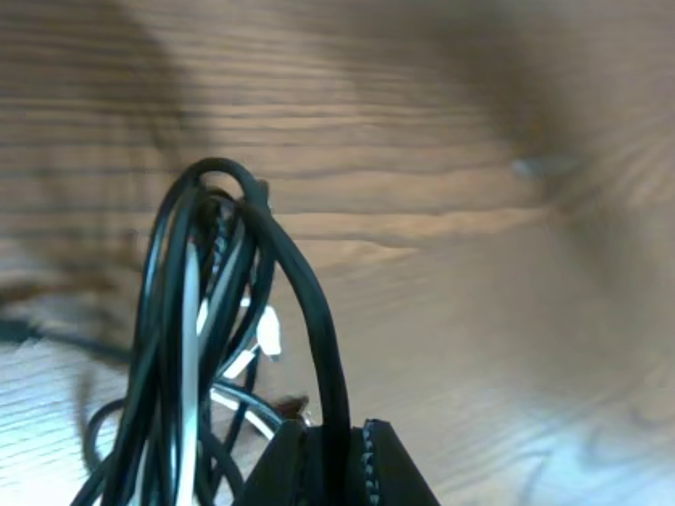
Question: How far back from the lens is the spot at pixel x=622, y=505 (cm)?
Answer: Approximately 46.5 cm

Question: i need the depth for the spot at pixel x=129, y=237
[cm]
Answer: Approximately 23.3 cm

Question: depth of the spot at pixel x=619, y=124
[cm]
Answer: Approximately 45.5 cm

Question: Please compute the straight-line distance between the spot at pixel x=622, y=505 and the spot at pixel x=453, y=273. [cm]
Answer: Approximately 30.8 cm

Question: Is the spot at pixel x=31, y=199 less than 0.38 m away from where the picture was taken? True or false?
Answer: True

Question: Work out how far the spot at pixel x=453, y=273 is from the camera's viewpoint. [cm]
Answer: Approximately 34.3 cm

